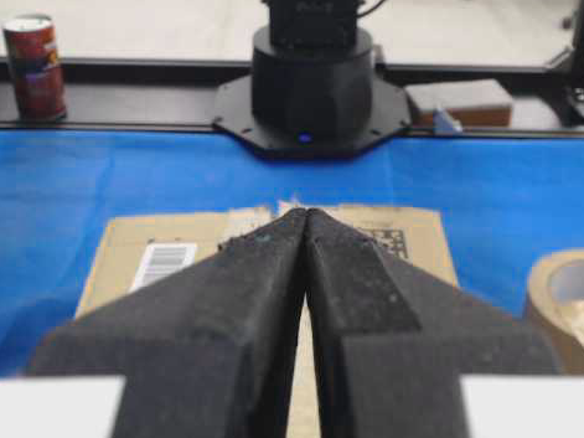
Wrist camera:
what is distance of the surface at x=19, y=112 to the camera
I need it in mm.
It's roughly 839 mm from the lens.
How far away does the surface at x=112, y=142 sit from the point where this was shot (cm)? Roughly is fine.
Around 77 cm.
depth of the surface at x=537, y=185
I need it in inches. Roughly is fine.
Roughly 28 in.
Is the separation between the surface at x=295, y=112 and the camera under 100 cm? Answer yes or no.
yes
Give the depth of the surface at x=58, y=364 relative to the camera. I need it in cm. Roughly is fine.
7 cm, roughly.
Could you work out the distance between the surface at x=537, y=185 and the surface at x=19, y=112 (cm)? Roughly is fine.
About 53 cm.
